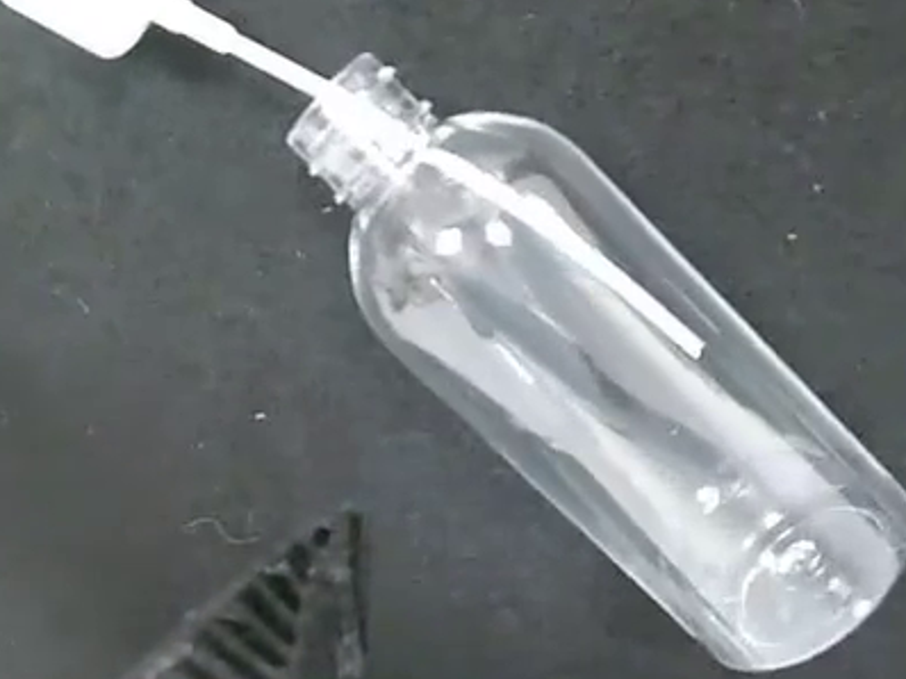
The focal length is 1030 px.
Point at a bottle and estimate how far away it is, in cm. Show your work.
Location: (513, 279)
Opposite edges: (325, 88), (859, 623)
Apparent size = √((859 − 325)² + (623 − 88)²) = 756 px
Physical size ≈ 14.0 cm
Distance = focal length × physical size ÷ apparent size = 1030 × 14.0 ÷ 756 = 19.1 cm
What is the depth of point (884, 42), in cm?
15.7
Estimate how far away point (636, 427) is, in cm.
18.6
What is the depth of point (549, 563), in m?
0.206
